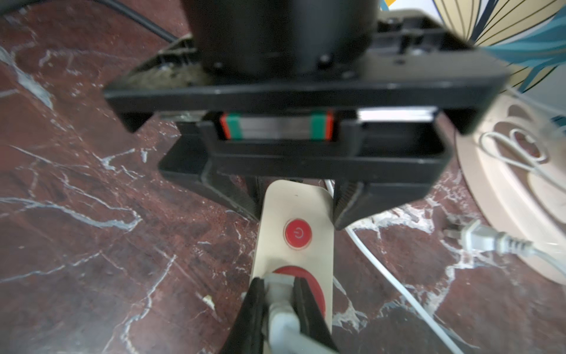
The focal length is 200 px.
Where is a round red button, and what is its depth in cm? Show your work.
Pixel: (297, 229)
Edges: (284, 233), (311, 233)
Apparent span = 311 - 284 = 27 px
Real span ≈ 1.6 cm
Depth = focal length × real span / apparent span = 200 × 1.6 / 27 = 11.9 cm
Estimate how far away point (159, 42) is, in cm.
18.0
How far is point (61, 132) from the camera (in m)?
0.134
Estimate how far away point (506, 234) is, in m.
0.154
